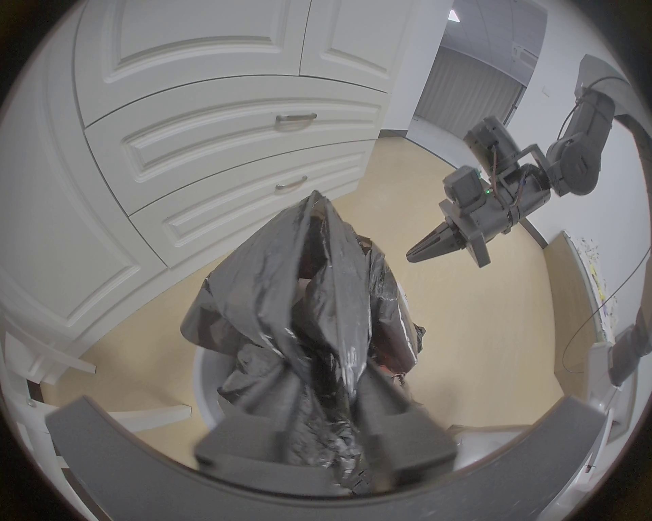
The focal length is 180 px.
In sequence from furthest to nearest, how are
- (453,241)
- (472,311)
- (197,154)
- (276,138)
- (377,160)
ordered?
(377,160), (472,311), (276,138), (197,154), (453,241)

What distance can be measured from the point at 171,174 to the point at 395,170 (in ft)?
3.966

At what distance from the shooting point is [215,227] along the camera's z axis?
1.333ft

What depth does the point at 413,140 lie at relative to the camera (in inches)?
68.54

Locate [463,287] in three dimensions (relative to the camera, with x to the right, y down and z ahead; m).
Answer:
(0.547, 0.104, 0.588)

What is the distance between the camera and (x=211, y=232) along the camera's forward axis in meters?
0.407

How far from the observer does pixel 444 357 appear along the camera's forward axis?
16.76 inches

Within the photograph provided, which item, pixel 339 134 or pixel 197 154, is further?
pixel 339 134

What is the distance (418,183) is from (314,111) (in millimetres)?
937

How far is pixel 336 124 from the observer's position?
1.407ft

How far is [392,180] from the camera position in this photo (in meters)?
0.963

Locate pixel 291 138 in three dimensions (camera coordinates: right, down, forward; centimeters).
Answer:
(-8.4, -30.2, 37.5)

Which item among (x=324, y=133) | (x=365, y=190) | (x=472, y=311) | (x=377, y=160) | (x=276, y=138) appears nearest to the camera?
(x=276, y=138)

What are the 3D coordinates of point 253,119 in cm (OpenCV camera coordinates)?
(-14.5, -28.5, 27.8)

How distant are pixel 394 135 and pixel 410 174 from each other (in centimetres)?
99.1

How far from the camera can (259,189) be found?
0.429 meters

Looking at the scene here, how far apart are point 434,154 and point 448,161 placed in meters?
0.178

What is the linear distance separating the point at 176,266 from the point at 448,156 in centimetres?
270.8

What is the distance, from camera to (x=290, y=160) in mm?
429

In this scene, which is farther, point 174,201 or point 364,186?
point 364,186

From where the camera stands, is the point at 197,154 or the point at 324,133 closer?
the point at 197,154

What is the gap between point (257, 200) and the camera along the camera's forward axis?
17.79 inches

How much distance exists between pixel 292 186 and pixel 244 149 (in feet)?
0.677
